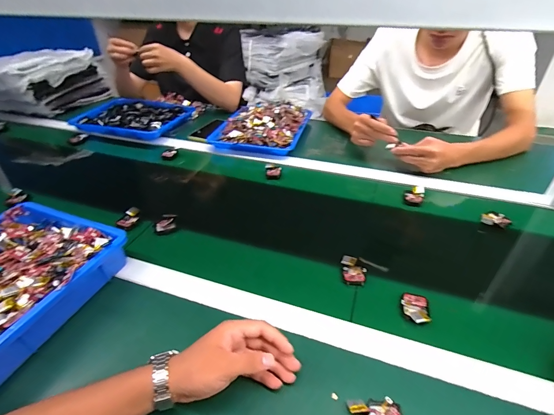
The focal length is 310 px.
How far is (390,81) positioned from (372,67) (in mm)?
69

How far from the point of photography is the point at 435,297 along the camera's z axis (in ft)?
1.524

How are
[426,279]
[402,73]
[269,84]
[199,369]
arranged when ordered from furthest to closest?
[269,84], [426,279], [402,73], [199,369]

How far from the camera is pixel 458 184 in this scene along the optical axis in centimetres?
72.9

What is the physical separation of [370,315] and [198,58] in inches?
40.19

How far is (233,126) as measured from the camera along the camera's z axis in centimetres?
89.0

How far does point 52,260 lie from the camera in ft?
1.513

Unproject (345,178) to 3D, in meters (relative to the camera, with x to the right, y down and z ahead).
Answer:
(0.188, -0.079, 0.857)

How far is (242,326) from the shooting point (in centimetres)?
36.0

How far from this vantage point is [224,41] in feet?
3.446

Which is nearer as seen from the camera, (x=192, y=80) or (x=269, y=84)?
(x=192, y=80)

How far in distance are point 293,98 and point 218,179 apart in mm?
537

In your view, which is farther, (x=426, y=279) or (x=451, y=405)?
(x=426, y=279)

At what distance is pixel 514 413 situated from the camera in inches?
13.53

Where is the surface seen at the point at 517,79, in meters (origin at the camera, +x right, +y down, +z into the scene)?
(0.601, -0.319, 0.778)

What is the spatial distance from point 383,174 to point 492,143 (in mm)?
259

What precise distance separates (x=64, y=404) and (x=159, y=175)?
0.945 m

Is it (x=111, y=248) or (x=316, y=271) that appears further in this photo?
(x=316, y=271)

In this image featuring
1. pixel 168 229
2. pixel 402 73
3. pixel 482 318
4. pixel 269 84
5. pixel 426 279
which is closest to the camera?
pixel 482 318

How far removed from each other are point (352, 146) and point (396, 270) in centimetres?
46.5

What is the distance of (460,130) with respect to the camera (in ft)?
3.265

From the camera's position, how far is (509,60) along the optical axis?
0.784m

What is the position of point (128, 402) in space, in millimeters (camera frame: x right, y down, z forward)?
(-150, 198, 315)
